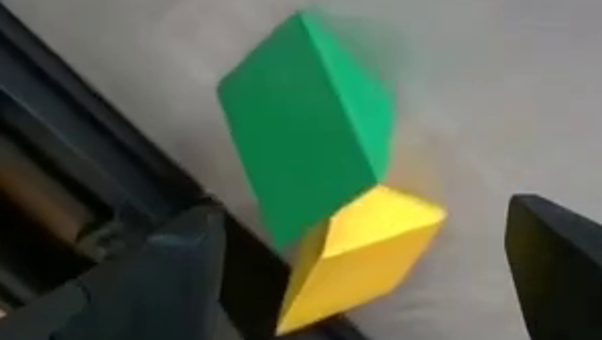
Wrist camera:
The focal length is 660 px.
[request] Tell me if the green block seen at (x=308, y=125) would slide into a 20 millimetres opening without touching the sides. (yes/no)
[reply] no
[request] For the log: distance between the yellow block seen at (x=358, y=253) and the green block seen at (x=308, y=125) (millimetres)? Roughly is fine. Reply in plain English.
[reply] Straight-line distance, the yellow block seen at (x=358, y=253) to the green block seen at (x=308, y=125): 33 millimetres.
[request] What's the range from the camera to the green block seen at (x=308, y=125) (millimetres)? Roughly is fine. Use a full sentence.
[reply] In camera coordinates, the green block seen at (x=308, y=125) has a depth of 137 millimetres.
